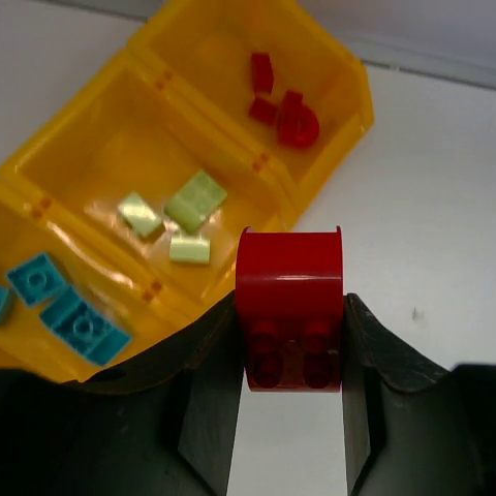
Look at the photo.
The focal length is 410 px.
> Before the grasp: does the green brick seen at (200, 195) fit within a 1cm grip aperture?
no
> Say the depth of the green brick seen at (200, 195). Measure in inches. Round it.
about 14in
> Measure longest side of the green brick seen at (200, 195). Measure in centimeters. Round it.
about 5cm
